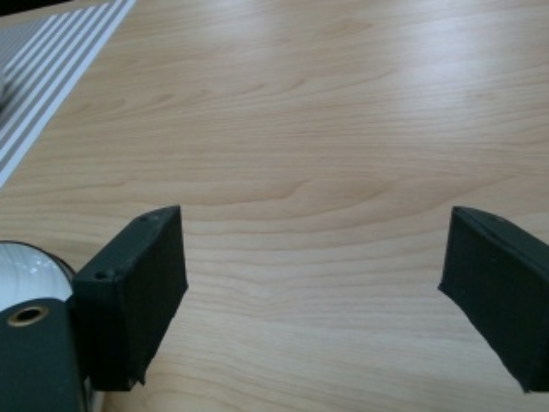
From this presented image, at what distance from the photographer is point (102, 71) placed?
1.264ft

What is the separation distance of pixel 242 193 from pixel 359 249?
0.270 ft

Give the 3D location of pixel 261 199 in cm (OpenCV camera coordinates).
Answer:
(-0.7, -0.4, 22.5)

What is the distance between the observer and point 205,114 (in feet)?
0.954

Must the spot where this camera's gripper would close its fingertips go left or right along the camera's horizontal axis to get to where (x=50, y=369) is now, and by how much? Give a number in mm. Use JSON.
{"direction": "left", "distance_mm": 43}

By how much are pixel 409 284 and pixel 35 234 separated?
0.251 meters

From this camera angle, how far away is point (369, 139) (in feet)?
0.743

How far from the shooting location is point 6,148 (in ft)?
1.149

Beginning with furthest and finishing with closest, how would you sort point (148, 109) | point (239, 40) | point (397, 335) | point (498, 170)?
point (239, 40) > point (148, 109) > point (498, 170) > point (397, 335)

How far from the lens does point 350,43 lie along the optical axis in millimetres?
288

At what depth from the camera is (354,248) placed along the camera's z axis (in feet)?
0.619

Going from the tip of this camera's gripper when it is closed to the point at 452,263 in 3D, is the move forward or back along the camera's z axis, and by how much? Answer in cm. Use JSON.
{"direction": "back", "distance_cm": 2.0}

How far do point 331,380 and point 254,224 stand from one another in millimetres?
93

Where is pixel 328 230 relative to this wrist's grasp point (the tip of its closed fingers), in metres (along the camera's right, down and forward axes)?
(0.017, 0.007, 0.086)

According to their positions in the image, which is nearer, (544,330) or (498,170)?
(544,330)

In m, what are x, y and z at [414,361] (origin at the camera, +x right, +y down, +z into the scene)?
(0.058, 0.064, 0.152)

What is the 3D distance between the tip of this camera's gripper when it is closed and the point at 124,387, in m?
0.064

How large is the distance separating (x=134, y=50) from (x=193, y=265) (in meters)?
0.283

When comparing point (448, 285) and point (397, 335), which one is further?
point (397, 335)

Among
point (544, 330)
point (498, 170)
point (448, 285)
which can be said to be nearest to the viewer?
point (544, 330)

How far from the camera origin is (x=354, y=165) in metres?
0.219

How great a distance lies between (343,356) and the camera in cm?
16.1

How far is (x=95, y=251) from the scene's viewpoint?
9.47 inches

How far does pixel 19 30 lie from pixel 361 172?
56.9cm

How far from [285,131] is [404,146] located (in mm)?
79

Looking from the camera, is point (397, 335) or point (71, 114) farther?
point (71, 114)

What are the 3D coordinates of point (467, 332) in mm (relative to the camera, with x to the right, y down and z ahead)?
(80, 52, 152)
